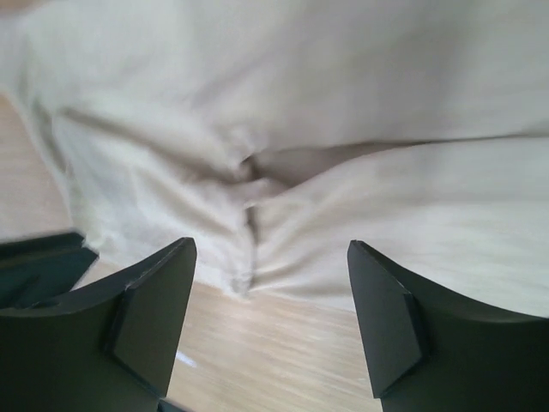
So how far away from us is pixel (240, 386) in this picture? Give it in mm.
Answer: approx. 376 millimetres
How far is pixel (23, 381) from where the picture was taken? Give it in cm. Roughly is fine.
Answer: approx. 6 centimetres
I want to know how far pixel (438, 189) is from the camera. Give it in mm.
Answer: approx. 169 millimetres
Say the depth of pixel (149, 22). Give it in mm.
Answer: approx. 196 millimetres
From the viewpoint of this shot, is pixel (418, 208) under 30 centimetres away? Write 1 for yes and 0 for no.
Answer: 1
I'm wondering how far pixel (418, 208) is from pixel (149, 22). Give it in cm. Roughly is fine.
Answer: approx. 19 centimetres
